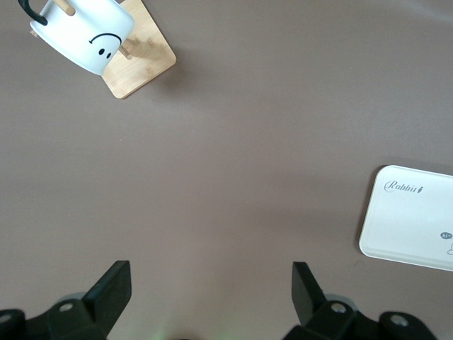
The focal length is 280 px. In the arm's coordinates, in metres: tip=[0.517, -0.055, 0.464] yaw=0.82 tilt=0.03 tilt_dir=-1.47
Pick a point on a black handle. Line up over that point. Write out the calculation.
Black handle: pixel (41, 19)
Spot straight below the gripper: (228, 177)
Offset right in the image ≈ -0.204 m
Offset up in the image ≈ 0.225 m
Image right, in the arm's axes = (cos(yaw), sin(yaw)) = (cos(0.82), sin(0.82)) = (0.682, 0.731)
Image up, in the arm's axes = (-sin(yaw), cos(yaw)) = (-0.731, 0.682)
Move = offset right × image right + offset up × image up = -0.204 × (0.682, 0.731) + 0.225 × (-0.731, 0.682) = (-0.304, 0.004) m
Target = tip + move = (0.517, -0.055) + (-0.304, 0.004) = (0.213, -0.051) m
Length of the move = √((-0.304)² + 0.004²) = 0.304 m
Lined up to begin with (within 0.02 m)? 0.304 ≥ 0.02, so no
